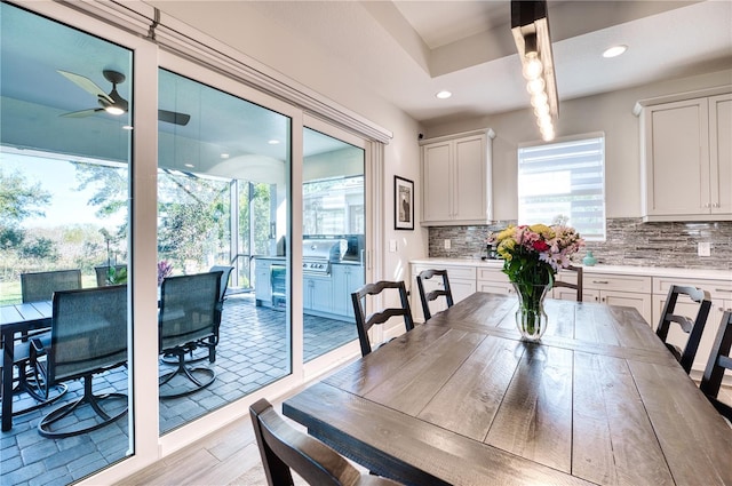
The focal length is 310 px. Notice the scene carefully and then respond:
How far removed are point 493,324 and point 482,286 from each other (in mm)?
1880

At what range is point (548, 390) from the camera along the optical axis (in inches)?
39.2

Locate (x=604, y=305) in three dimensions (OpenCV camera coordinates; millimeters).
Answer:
(1591, 420, 2086)

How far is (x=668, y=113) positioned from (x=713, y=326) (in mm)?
1881

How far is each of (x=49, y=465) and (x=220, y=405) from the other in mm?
815

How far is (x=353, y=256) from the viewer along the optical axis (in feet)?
11.6

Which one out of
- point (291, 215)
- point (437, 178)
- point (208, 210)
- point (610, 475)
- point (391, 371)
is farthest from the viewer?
point (437, 178)

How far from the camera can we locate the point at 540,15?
5.65ft

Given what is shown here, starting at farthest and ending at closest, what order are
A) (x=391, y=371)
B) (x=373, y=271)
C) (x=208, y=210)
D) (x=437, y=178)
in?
(x=437, y=178) > (x=373, y=271) > (x=208, y=210) > (x=391, y=371)

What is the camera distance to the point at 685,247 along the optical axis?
299 centimetres

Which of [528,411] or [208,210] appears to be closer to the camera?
[528,411]

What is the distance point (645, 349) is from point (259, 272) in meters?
2.39

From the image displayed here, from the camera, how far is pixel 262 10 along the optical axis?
2.14m

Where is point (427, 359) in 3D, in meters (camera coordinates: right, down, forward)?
(0.24, 0.46, 1.23)

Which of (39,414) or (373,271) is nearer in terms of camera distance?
(39,414)

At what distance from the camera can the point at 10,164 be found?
1.35m

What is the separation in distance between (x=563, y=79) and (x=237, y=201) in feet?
10.7

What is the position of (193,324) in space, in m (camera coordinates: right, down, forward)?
(-1.19, 0.56, 2.16)

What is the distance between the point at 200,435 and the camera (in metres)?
1.92

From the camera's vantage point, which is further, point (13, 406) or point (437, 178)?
point (437, 178)

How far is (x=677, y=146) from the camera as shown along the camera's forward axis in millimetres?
2828

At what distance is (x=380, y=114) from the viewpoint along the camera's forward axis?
3.46 metres

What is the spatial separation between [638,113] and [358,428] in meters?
4.01
